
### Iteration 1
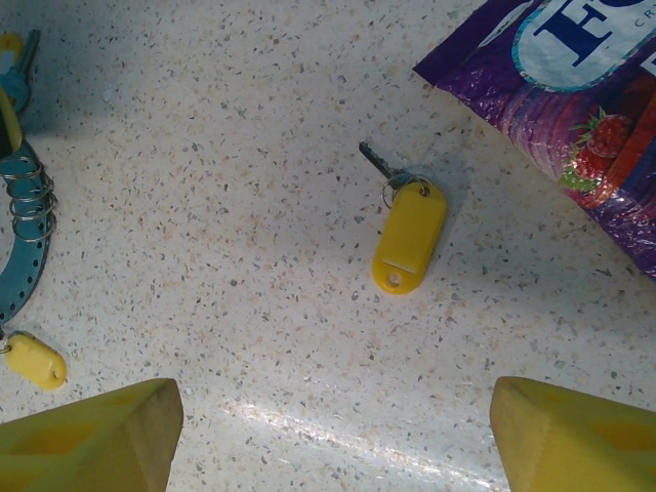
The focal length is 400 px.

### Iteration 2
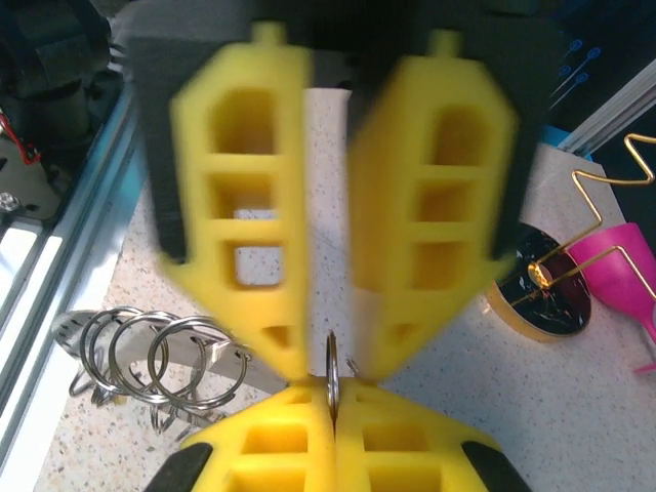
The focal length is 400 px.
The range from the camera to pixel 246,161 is 2.5 in.
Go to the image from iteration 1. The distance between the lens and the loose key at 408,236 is 6.6 in.
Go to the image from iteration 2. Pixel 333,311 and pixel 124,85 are 13.2 in apart.
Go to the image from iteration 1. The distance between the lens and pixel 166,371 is 8.3 in.
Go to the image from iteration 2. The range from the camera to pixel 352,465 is 2.3 in.
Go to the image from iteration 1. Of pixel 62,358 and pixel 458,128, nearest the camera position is pixel 458,128.
